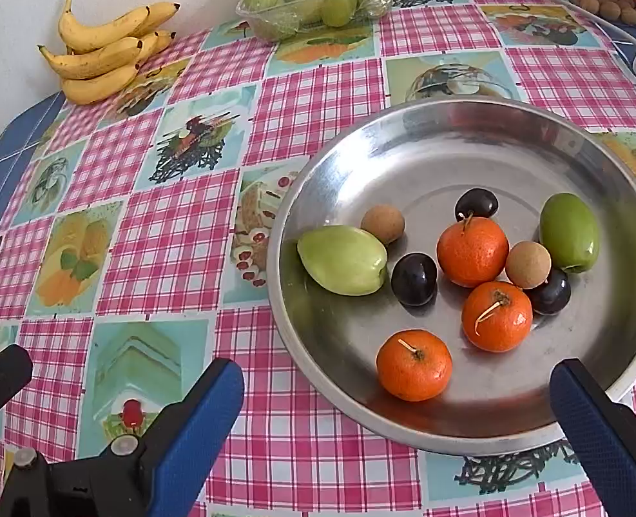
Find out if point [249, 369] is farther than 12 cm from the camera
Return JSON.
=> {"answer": true}
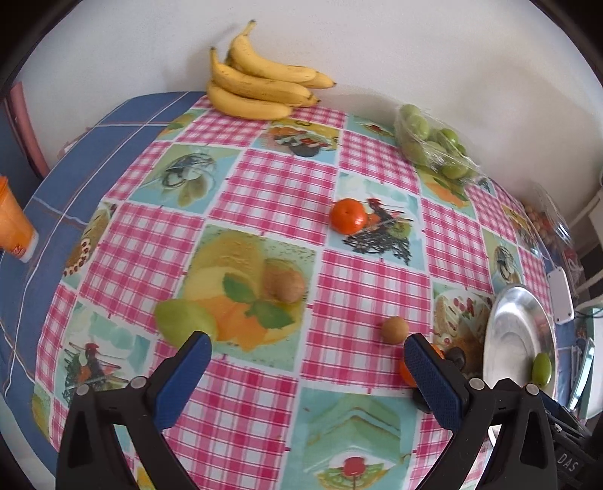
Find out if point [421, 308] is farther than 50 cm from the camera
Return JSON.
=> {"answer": false}
